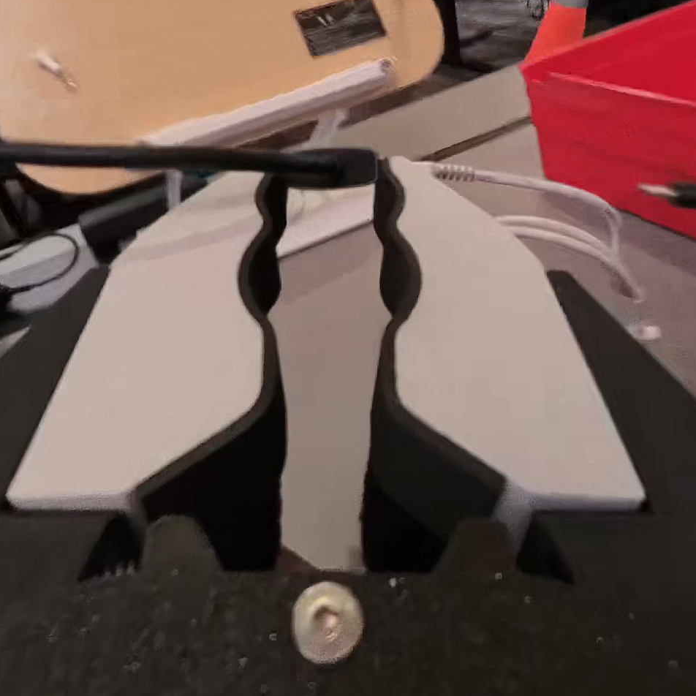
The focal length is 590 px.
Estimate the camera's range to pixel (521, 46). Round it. Roughly 117 inches from the viewpoint.
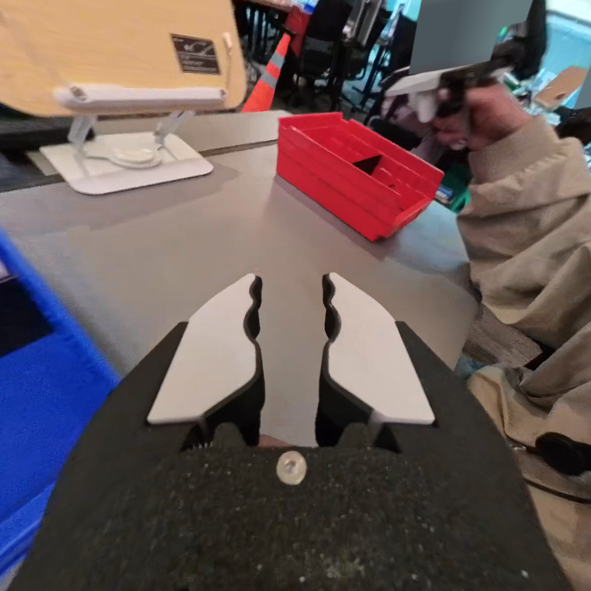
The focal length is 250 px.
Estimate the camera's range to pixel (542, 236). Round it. Roughly 14 inches from the viewpoint.
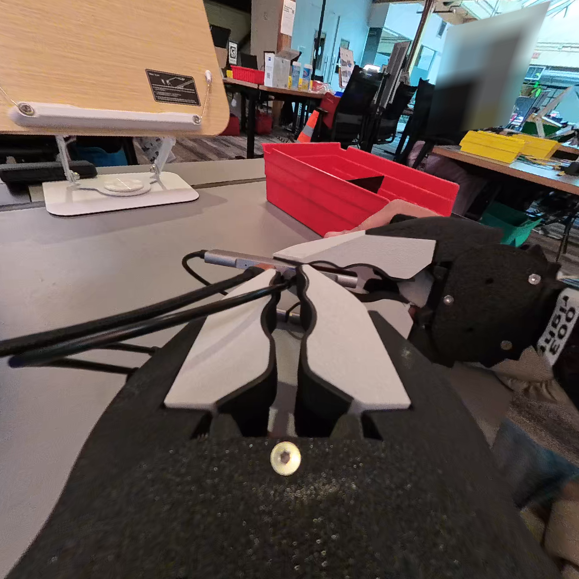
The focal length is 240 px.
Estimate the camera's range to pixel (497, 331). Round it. Roughly 6 inches from the viewpoint.
